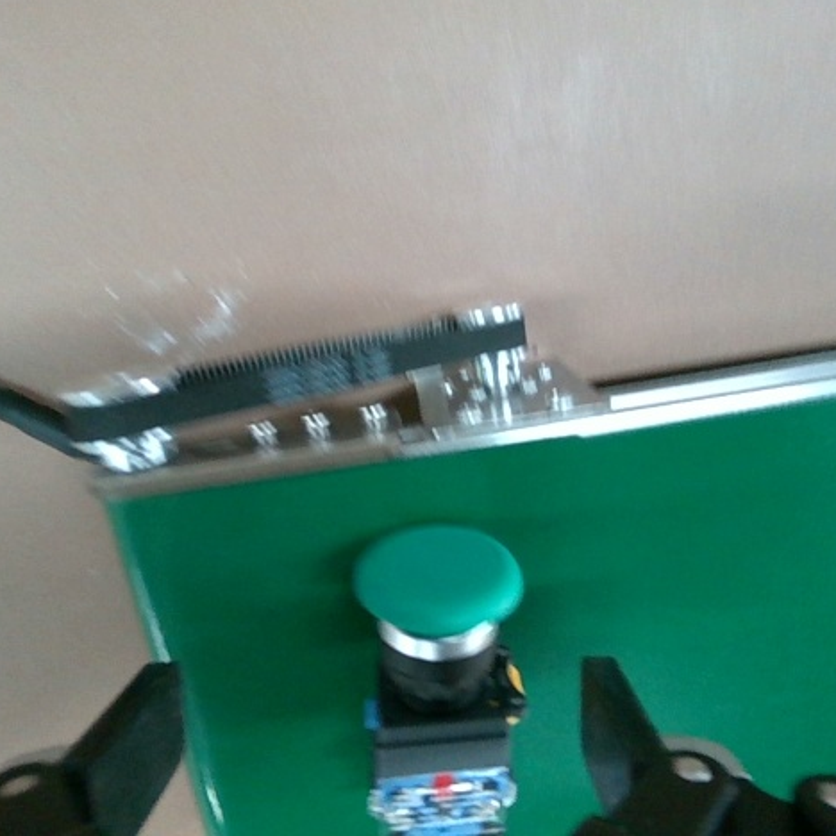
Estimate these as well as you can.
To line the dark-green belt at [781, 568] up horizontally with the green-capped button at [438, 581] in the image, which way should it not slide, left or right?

Right

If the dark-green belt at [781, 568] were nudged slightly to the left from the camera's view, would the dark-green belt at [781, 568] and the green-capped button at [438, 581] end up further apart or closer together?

Closer together

